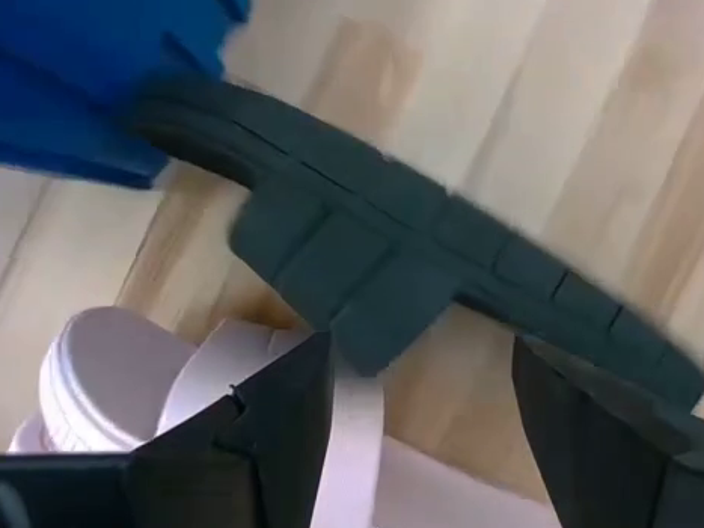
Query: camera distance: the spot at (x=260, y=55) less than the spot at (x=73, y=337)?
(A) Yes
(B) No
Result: B
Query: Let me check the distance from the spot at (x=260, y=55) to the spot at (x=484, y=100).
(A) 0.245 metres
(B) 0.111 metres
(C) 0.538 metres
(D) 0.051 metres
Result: B
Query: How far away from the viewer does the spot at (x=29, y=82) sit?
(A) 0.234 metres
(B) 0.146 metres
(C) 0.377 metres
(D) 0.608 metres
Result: B
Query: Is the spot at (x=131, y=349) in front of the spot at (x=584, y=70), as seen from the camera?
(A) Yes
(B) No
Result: A
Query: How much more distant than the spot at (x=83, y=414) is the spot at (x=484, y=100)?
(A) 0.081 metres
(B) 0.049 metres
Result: A
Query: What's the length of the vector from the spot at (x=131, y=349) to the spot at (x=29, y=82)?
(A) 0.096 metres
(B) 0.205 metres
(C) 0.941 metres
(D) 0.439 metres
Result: A
